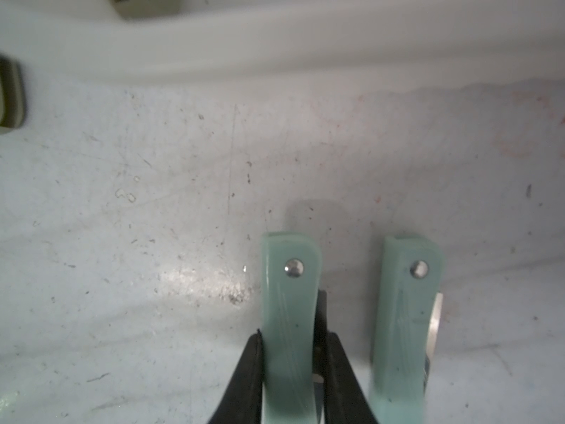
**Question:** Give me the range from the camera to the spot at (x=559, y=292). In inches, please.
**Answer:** I'd say 3.6 inches.

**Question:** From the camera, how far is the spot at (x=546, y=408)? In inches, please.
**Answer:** It's 3.9 inches away.

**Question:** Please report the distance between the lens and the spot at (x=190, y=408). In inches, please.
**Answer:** Estimated at 4.7 inches.

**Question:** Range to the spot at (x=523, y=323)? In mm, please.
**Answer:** About 95 millimeters from the camera.

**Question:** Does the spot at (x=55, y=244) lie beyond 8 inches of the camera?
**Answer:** No.

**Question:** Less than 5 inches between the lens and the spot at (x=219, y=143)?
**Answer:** Yes.

